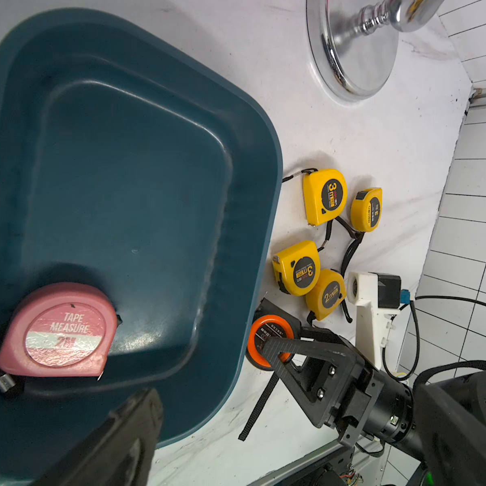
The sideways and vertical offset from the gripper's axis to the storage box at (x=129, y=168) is 0.11 m left and 0.04 m up.
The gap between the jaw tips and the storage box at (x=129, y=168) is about 0.19 m.
